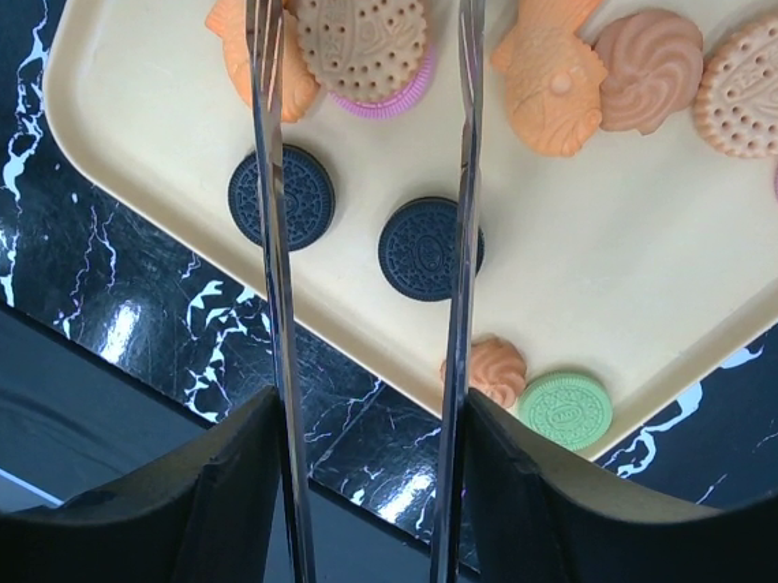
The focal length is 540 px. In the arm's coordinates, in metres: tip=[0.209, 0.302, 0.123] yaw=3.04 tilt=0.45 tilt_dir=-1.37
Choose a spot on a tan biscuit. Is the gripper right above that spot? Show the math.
Tan biscuit: pixel (361, 41)
Where the gripper would land: (402, 274)
Error right in the image ≈ -0.014 m
Error up in the image ≈ 0.092 m
Image right, in the arm's axes = (cos(yaw), sin(yaw)) = (cos(3.04), sin(3.04)) = (-0.995, 0.101)
Image up, in the arm's axes = (-sin(yaw), cos(yaw)) = (-0.101, -0.995)
Move = error right · image right + error up · image up = -0.014 · (-0.995, 0.101) + 0.092 · (-0.101, -0.995) = (0.005, -0.093) m
New position = tip + move = (0.209, 0.302) + (0.005, -0.093) = (0.214, 0.209) m
Distance to move = √(0.005² + (-0.093)²) = 0.093 m
Lined up (within 0.02 m)? 0.093 ≥ 0.02, so no
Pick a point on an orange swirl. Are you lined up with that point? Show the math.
Orange swirl: pixel (496, 370)
Where the gripper would land: (402, 274)
Error right in the image ≈ 0.045 m
Error up in the image ≈ -0.047 m
Image right, in the arm's axes = (cos(yaw), sin(yaw)) = (cos(3.04), sin(3.04)) = (-0.995, 0.101)
Image up, in the arm's axes = (-sin(yaw), cos(yaw)) = (-0.101, -0.995)
Move = error right · image right + error up · image up = 0.045 · (-0.995, 0.101) + (-0.047) · (-0.101, -0.995) = (-0.040, 0.051) m
New position = tip + move = (0.209, 0.302) + (-0.040, 0.051) = (0.169, 0.353) m
Distance to move = √((-0.040)² + 0.051²) = 0.065 m
Lined up (within 0.02 m)? 0.065 ≥ 0.02, so no
